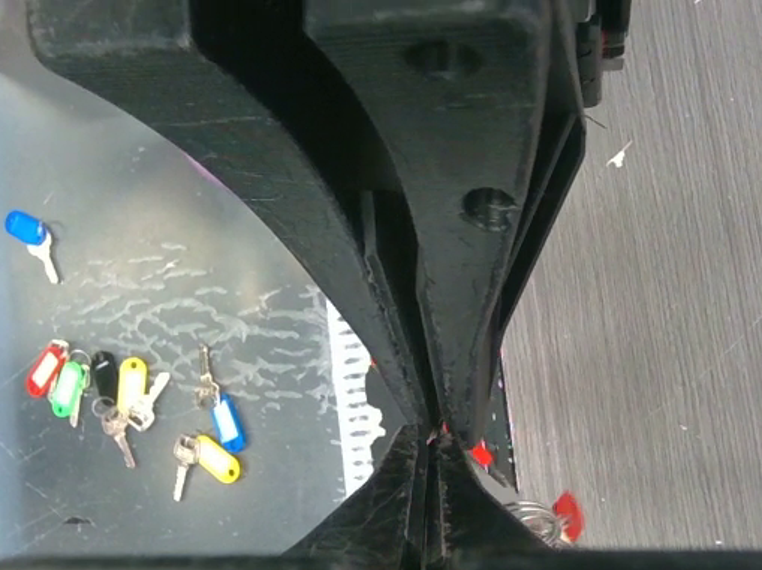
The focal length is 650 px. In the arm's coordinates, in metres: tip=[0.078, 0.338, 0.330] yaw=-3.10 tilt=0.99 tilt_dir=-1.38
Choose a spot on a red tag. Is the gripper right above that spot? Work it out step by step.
Red tag: pixel (566, 509)
Where the gripper would land: (538, 432)
Offset right in the image ≈ 0.018 m
Offset up in the image ≈ -0.053 m
Image right, in the arm's axes = (cos(yaw), sin(yaw)) = (cos(-3.10), sin(-3.10)) = (-0.999, -0.042)
Image up, in the arm's axes = (-sin(yaw), cos(yaw)) = (0.042, -0.999)
Move = offset right · image right + offset up · image up = 0.018 · (-0.999, -0.042) + (-0.053) · (0.042, -0.999) = (-0.020, 0.052) m
New position = tip + move = (0.078, 0.338) + (-0.020, 0.052) = (0.058, 0.390) m
Length of the move = √((-0.020)² + 0.052²) = 0.056 m
Lined up (within 0.02 m)? 0.056 ≥ 0.02, so no
